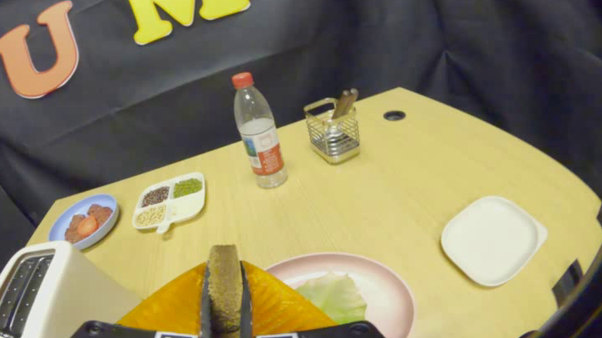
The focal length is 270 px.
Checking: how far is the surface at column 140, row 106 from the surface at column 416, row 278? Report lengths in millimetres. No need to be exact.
795
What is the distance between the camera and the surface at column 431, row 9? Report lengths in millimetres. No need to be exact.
766
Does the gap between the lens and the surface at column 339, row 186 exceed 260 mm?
yes
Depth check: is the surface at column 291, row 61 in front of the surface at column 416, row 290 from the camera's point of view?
no
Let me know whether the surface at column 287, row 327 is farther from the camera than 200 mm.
no
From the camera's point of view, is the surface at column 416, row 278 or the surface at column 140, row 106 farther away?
surface at column 140, row 106
